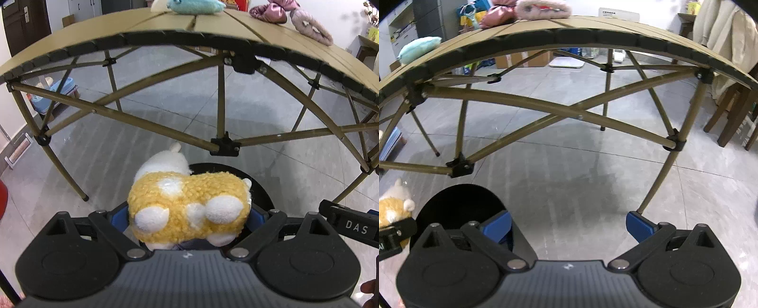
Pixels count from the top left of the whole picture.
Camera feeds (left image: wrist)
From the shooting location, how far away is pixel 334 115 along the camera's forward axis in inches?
36.87

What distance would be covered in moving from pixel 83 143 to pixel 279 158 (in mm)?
856

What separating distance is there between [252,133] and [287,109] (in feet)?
1.232

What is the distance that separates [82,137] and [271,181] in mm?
834

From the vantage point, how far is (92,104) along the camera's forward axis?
0.224m

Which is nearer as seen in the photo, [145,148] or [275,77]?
[275,77]

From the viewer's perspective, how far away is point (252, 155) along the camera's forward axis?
0.677 metres

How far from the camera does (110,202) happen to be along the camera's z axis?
0.539 metres

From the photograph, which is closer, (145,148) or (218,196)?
(218,196)

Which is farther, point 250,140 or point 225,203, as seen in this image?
point 250,140

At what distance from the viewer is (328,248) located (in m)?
0.049

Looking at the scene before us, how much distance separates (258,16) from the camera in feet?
0.782

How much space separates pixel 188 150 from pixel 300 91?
528 millimetres

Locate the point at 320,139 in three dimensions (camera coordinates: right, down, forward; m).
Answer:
(0.710, -0.100, 0.761)

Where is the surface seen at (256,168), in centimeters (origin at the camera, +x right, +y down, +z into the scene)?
(25.8, 4.0, 63.9)

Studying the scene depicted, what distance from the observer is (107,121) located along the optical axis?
2.573 feet

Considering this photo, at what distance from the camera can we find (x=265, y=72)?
0.165 meters
